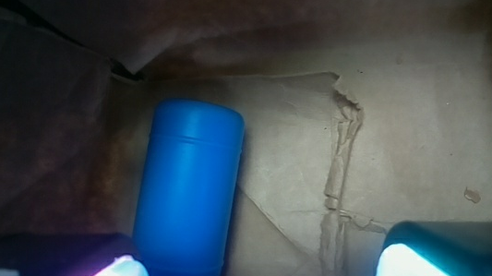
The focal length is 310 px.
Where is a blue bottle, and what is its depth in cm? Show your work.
Pixel: (198, 137)
Edges: (135, 225), (225, 240)
Apparent span = √((225 - 135)² + (240 - 225)²) = 91 px
Actual span ≈ 3.2 cm
Distance = focal length × actual span / apparent span = 310 × 3.2 / 91 = 10.9 cm
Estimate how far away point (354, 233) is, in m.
0.113
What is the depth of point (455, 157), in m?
0.109
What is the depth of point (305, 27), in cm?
12.4
